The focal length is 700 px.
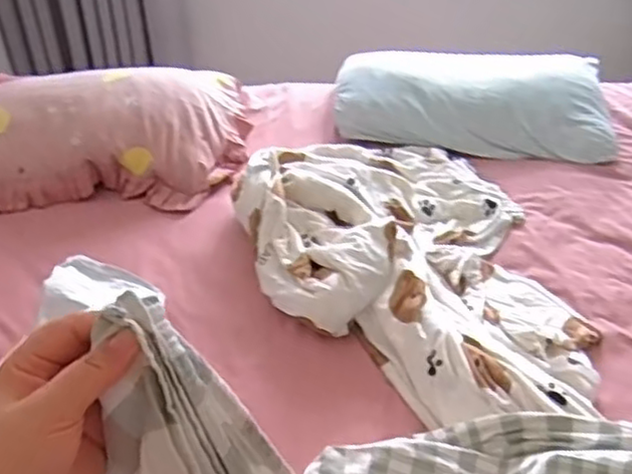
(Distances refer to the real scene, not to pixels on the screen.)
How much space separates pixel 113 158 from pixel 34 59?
1174 millimetres

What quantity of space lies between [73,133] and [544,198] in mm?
1004

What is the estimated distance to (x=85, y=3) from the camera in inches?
92.29

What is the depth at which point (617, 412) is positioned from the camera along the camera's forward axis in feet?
3.528

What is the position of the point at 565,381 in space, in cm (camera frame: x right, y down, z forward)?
(37.0, 21.4, 103.7)

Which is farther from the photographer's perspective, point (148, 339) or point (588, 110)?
point (588, 110)

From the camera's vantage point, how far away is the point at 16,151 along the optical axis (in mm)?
1456

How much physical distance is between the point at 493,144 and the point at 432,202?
284 millimetres

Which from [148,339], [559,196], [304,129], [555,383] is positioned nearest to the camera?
[148,339]

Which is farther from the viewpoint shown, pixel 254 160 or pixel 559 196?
pixel 559 196

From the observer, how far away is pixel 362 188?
4.494 ft

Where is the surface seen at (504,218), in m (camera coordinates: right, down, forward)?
(0.386, -0.038, 1.432)

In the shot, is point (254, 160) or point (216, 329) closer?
point (216, 329)

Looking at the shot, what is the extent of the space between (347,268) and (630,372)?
1.624 ft

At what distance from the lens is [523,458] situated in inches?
36.66

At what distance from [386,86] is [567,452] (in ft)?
3.406

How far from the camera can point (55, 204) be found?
1459 mm

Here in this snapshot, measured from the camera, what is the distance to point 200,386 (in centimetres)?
37.0

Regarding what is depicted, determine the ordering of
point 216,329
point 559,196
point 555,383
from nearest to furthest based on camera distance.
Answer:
point 555,383, point 216,329, point 559,196

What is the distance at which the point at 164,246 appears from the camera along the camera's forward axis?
137.5 cm

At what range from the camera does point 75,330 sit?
0.368 meters

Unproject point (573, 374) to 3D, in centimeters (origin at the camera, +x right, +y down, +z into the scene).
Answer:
(38.9, 20.7, 105.7)
